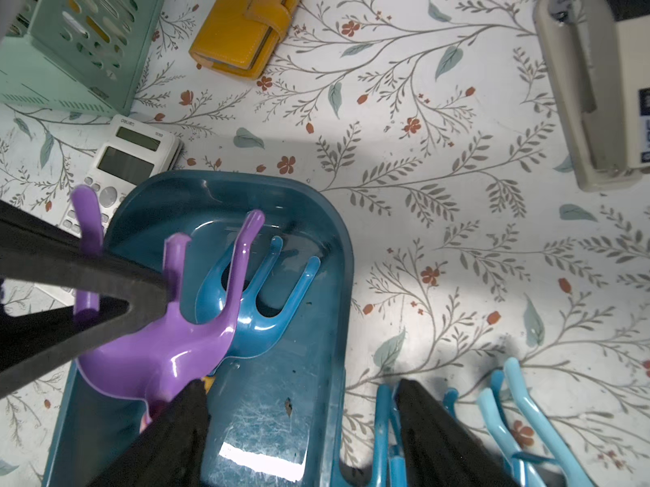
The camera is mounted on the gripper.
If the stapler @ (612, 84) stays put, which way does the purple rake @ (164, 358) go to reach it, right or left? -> right
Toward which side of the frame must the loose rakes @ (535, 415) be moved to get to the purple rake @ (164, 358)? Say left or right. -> left
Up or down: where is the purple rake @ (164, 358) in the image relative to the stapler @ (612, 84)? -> down
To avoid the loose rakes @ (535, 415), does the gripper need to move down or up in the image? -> up
